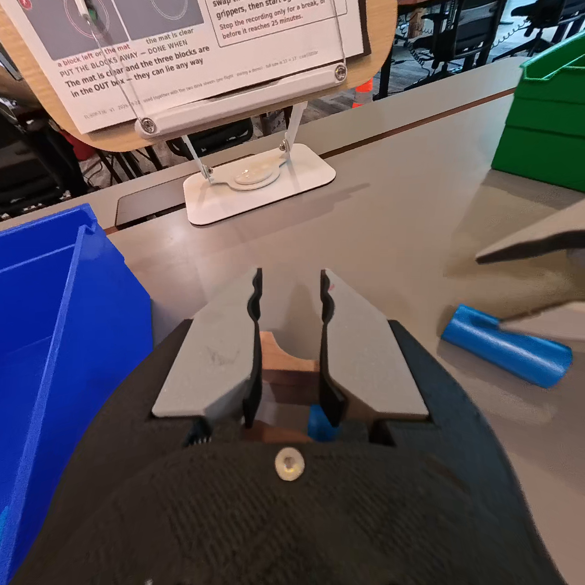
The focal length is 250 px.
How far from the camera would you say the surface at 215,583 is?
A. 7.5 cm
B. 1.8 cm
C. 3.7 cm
C
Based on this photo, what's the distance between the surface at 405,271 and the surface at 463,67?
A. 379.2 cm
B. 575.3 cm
A
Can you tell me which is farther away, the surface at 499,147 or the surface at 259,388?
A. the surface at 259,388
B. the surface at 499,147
B
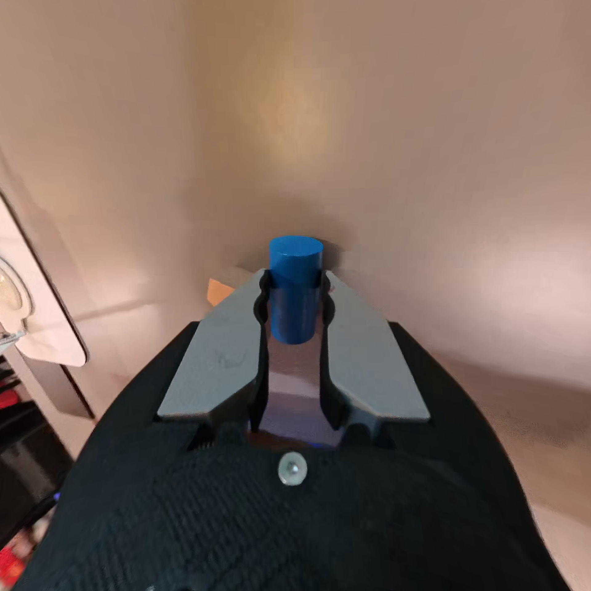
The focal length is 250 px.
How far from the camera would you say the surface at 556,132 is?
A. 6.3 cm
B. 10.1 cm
B
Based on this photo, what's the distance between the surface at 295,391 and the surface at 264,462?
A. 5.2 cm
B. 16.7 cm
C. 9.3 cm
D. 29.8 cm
B
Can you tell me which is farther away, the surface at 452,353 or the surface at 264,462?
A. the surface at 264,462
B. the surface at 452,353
B
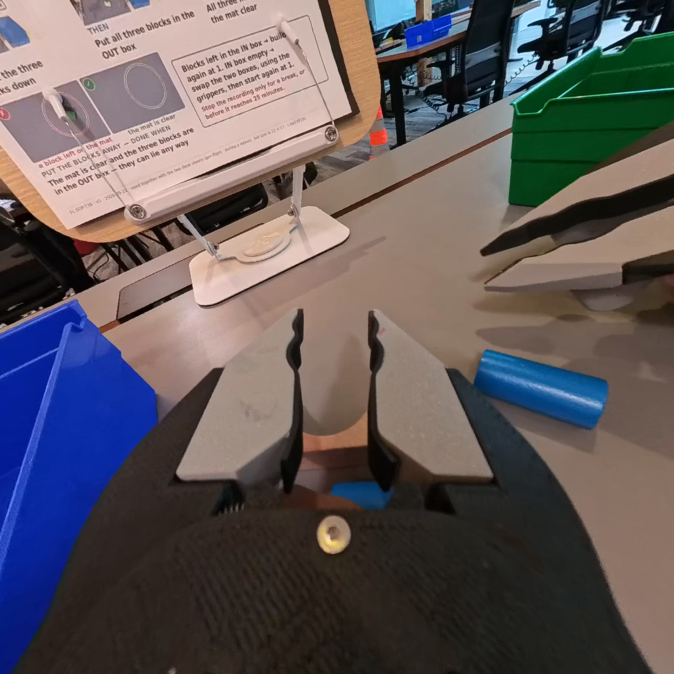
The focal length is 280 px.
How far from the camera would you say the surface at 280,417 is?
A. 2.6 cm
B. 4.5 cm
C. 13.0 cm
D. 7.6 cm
D
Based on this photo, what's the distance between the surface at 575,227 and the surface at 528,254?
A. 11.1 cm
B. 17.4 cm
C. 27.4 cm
A
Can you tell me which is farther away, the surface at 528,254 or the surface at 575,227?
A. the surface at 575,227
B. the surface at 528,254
B
